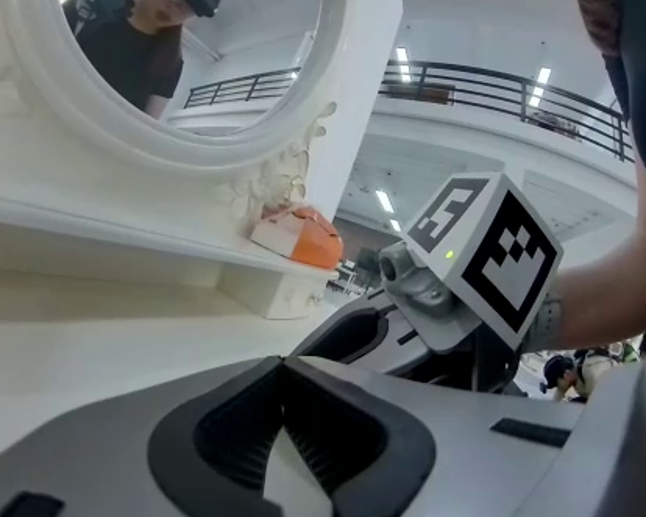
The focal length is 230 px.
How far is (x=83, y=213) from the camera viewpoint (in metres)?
0.094

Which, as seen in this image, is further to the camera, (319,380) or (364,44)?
(364,44)

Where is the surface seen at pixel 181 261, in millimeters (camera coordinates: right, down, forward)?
(-184, 6, 274)

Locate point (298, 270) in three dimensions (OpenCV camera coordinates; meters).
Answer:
(-0.033, 0.018, 0.326)

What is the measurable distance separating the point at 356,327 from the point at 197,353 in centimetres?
13.7

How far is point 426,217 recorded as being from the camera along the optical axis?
0.502ft

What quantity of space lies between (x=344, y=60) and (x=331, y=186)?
0.326m

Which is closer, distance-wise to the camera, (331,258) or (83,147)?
(83,147)

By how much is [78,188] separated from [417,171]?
3879 millimetres

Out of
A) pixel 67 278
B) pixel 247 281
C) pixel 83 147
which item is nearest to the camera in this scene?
pixel 83 147

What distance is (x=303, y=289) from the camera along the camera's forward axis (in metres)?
0.367

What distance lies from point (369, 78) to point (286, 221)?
0.626 metres

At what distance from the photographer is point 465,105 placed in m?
2.363

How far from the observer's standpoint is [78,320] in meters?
0.124

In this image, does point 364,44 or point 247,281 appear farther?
point 364,44

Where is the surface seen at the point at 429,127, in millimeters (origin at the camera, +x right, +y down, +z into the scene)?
(1244, -1437, 2382)

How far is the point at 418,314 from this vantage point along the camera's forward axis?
0.137m

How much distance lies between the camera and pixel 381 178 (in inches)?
163.64

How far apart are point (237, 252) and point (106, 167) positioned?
0.524 ft

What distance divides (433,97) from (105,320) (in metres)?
3.539

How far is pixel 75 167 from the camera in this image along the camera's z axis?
0.436 feet

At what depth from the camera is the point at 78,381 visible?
85mm

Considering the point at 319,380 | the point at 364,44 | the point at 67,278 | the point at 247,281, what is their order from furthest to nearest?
the point at 364,44
the point at 247,281
the point at 67,278
the point at 319,380
